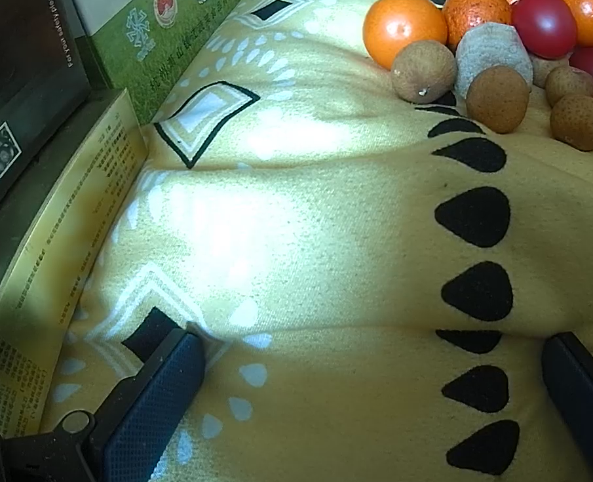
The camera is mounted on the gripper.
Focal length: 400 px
Is point column 49, row 227 less than 13 cm out from the lens? (yes/no)
=> Yes
what depth is point column 533, row 233 at
I need it in centimeters.
=> 8.1 cm
Estimate depth: point column 468, row 353. I need it in centimeters.
=> 8.1 cm
Point column 506, row 178 is how far from the camera? I need it in centimeters.
=> 8.5 cm
If you stretched a string from point column 275, row 277 straight to point column 158, row 302, how long would it be? I need it in centimeters.
=> 3.6 cm
Could you estimate how far point column 275, row 277 is from the camera? I need it in centimeters.
=> 9.7 cm
Distance from camera to point column 203, row 304: does it exceed 4.6 cm? (yes/no)
=> Yes
Tell me how far into the scene point column 158, row 302 sits, measured from the camera. I need it in centimeters.
=> 10.6 cm
